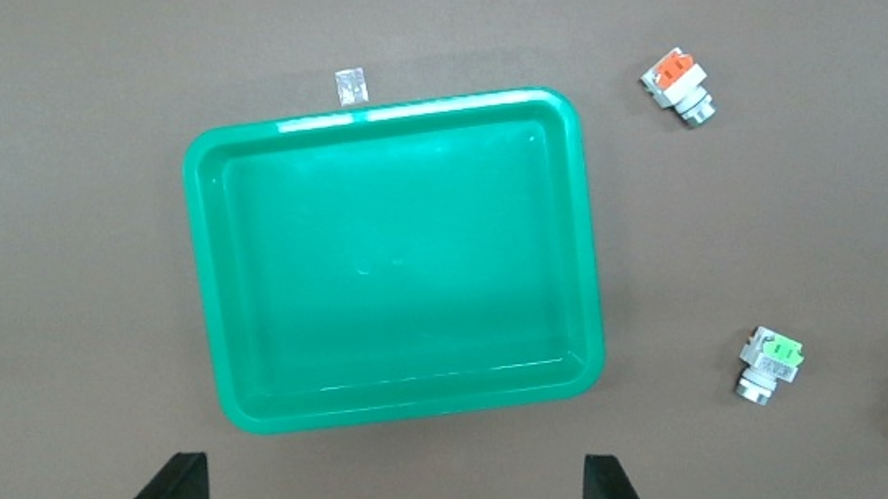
How far would my fingertips travel in a straight line to get to the small pale tag near (348,84)?
Answer:
0.431 meters
